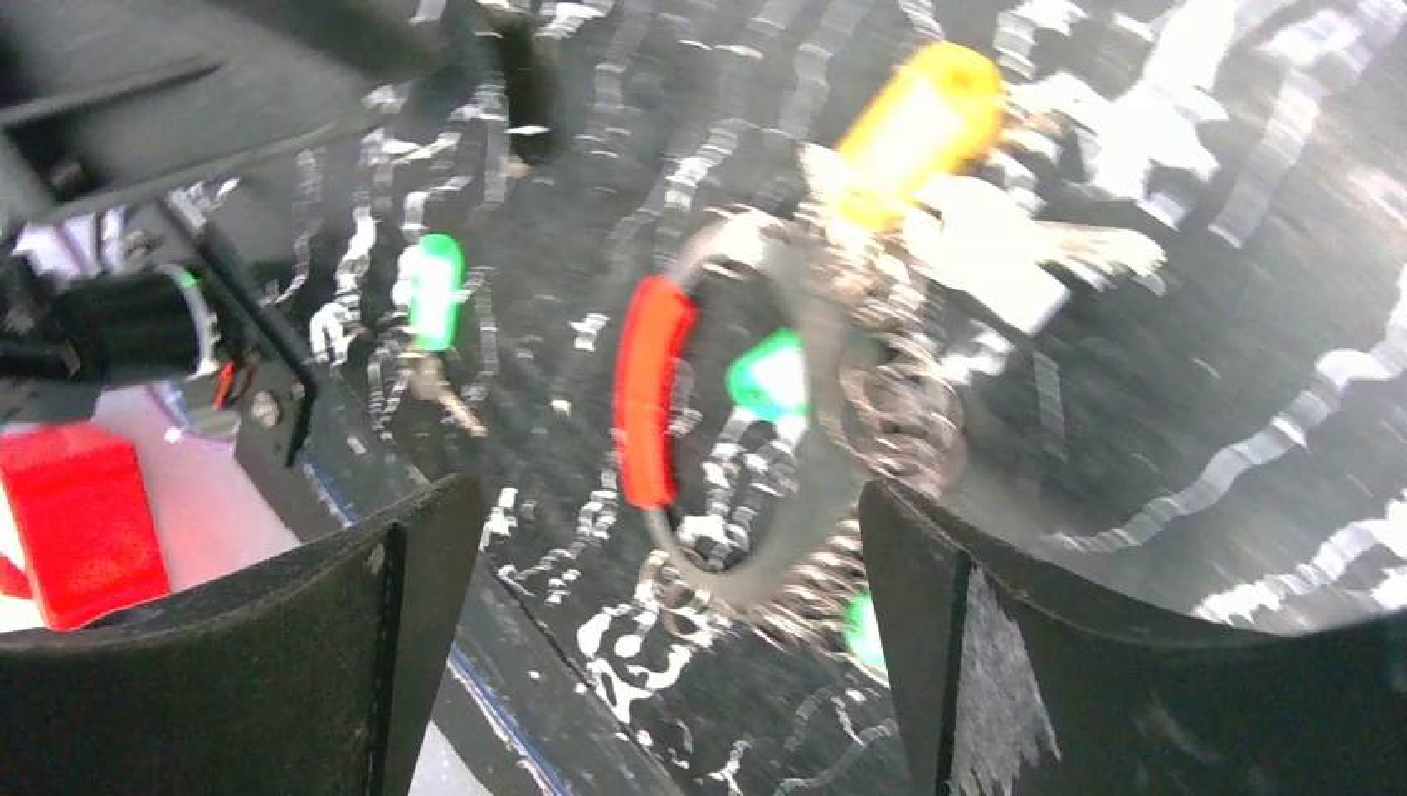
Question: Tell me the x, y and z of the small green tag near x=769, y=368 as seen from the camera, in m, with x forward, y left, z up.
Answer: (0.221, -0.020, 0.011)

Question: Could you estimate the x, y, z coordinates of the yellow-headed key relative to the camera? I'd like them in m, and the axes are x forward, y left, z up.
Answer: (0.176, -0.054, 0.068)

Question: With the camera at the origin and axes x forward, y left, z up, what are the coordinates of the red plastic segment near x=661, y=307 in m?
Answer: (0.232, 0.014, 0.031)

